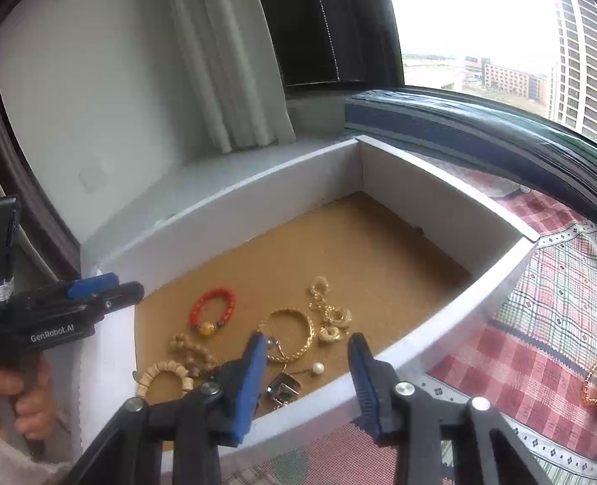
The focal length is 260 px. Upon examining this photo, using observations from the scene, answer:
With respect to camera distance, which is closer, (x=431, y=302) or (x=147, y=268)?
(x=431, y=302)

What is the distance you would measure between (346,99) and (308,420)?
69.2cm

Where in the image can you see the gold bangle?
(287, 335)

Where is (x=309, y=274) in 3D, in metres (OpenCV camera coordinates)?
(0.014, 0.041, 0.338)

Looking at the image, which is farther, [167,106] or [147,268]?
[167,106]

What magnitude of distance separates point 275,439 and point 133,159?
939 mm

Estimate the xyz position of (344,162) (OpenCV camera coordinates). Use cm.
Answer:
(7.4, -13.1, 40.7)

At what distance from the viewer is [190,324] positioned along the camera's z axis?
312 mm

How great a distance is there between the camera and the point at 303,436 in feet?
0.53

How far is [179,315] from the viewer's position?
13.11 inches

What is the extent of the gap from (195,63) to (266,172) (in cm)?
57.5

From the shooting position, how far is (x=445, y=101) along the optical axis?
1.509 feet

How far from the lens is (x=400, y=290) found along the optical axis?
0.29 metres

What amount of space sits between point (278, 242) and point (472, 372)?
31.4 centimetres

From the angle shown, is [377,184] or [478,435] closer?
[478,435]

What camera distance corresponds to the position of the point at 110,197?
73.4 centimetres

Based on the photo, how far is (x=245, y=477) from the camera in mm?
166

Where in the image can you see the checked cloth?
(544, 316)

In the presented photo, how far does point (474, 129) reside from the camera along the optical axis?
16.05 inches

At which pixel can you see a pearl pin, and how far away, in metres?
(318,369), 0.237 metres
